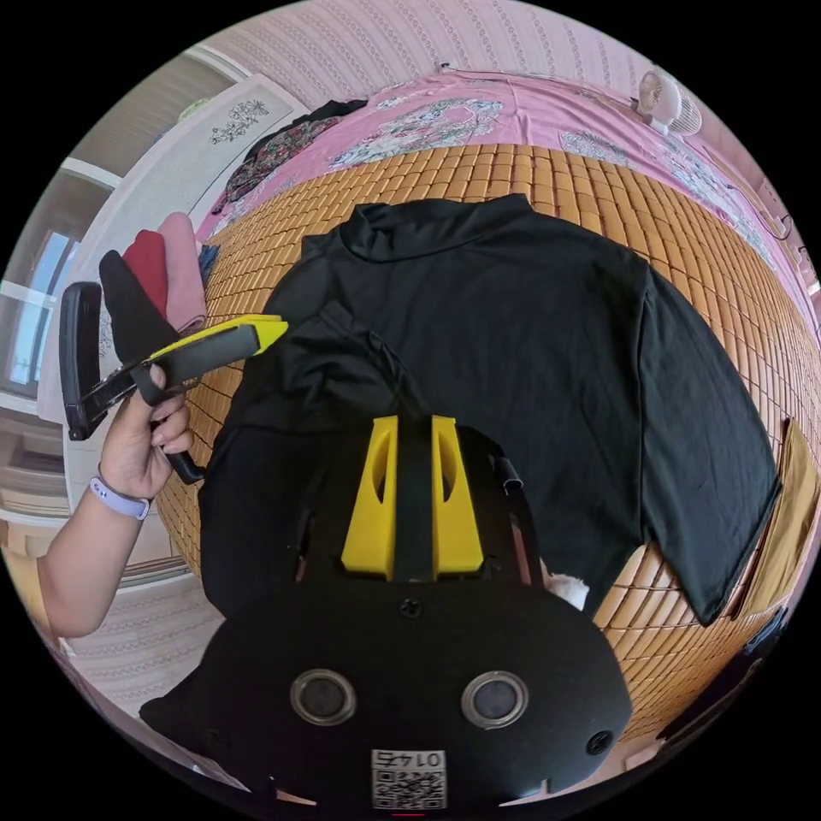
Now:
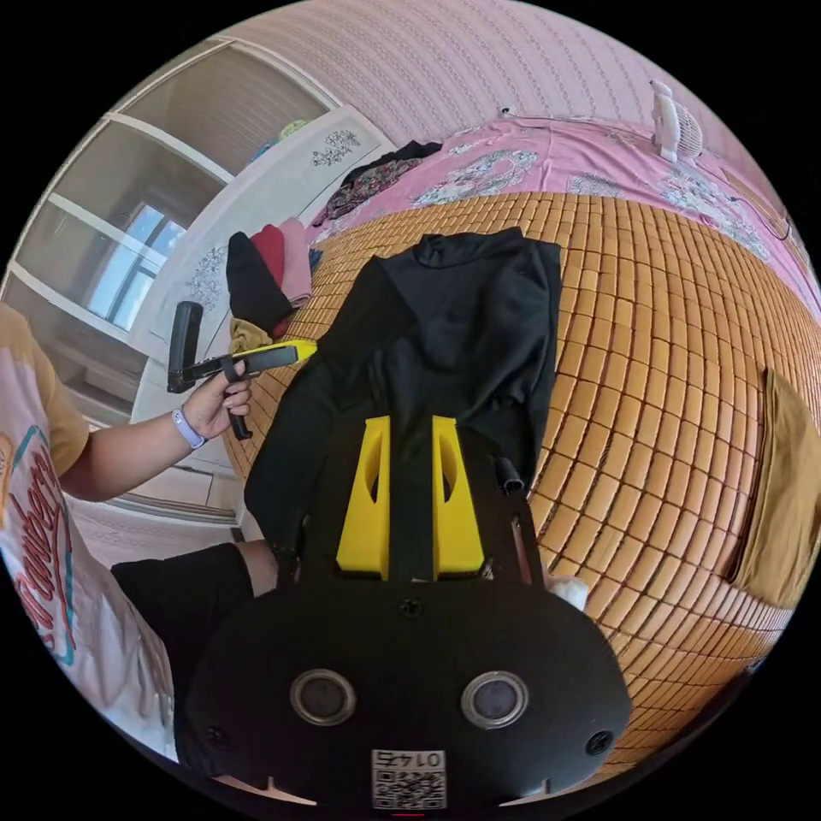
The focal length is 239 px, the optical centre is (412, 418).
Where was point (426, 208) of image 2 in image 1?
[352, 168]
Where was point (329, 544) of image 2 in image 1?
on the gripper
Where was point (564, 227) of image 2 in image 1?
[584, 202]
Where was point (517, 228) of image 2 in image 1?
[517, 196]
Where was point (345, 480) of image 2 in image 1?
on the gripper
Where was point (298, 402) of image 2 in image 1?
[220, 501]
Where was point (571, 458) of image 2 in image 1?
[624, 586]
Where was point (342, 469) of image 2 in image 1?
on the gripper
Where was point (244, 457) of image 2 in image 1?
[186, 548]
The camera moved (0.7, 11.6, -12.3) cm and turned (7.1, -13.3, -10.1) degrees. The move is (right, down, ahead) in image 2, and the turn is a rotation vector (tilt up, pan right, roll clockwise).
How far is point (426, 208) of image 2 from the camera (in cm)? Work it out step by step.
Same point in image 1: (352, 168)
Lens distortion: too large to triangulate
Depth by eye: about 41.7 cm
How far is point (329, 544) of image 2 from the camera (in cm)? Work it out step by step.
Same point in image 1: it moves with the camera, so can't triangulate
Depth by eye: about 6.1 cm
